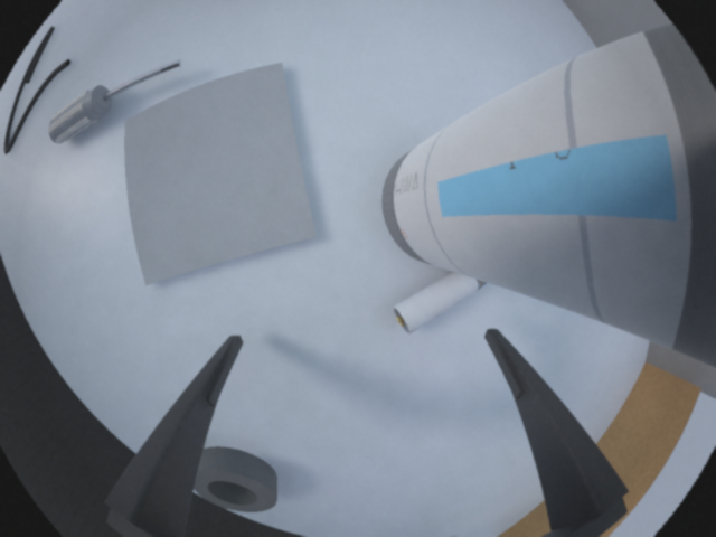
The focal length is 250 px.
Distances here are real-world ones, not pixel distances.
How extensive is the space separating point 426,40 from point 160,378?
23.4 centimetres

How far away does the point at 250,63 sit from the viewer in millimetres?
79

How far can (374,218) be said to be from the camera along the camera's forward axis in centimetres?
10.4

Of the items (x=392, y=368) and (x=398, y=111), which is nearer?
(x=398, y=111)

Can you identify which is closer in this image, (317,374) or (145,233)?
(145,233)

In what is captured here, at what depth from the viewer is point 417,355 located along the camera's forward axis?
0.120 metres

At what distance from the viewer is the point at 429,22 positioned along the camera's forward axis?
3.59 inches

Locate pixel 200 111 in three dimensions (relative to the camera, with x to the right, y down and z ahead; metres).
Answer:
(-0.067, -0.067, 0.076)

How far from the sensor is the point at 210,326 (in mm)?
96

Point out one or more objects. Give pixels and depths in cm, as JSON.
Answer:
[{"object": "bottle", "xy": [570, 194], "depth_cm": 2.4}, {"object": "battery", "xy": [435, 300], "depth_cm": 10.1}]

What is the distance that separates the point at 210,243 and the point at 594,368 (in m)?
0.395

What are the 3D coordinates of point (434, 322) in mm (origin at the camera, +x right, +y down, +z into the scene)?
(39, 27, 119)

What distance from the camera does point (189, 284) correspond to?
0.299ft

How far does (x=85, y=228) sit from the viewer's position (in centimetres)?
7.2

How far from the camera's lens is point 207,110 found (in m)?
0.077

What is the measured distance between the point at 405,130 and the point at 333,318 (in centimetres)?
9.1

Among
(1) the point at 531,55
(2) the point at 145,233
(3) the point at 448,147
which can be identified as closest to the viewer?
(3) the point at 448,147

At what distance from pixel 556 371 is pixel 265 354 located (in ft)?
0.776
